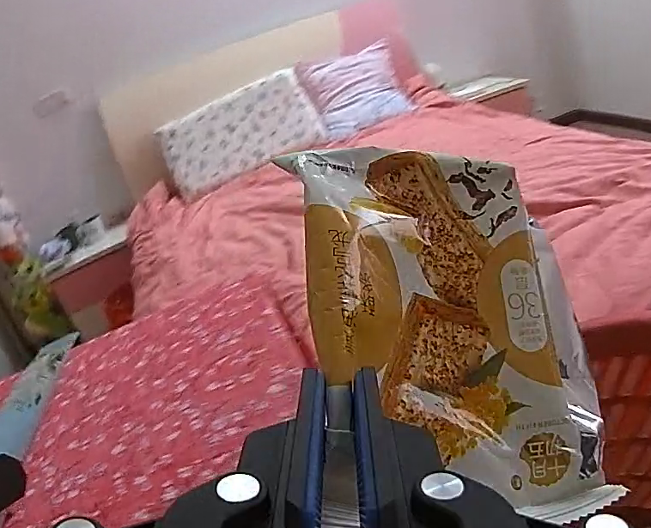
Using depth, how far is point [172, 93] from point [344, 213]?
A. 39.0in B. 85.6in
B
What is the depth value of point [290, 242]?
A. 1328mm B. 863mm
A
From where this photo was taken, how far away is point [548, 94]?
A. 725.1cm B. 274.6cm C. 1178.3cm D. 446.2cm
B
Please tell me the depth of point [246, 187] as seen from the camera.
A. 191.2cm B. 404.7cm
A
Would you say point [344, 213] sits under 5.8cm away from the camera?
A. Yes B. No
B
